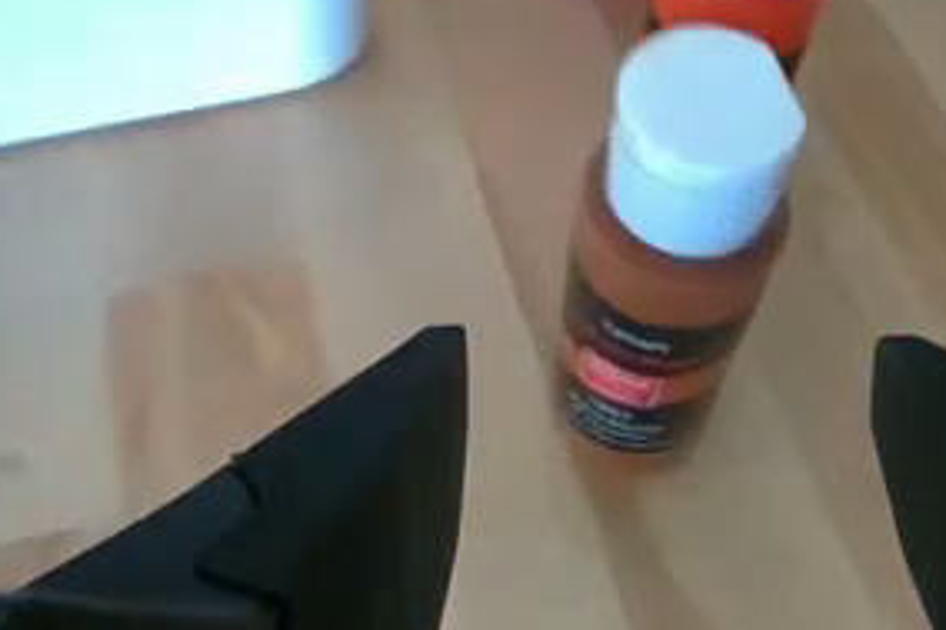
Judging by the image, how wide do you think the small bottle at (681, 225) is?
Approx. 0.030 m.
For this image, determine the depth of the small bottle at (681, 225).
Approx. 0.151 m.
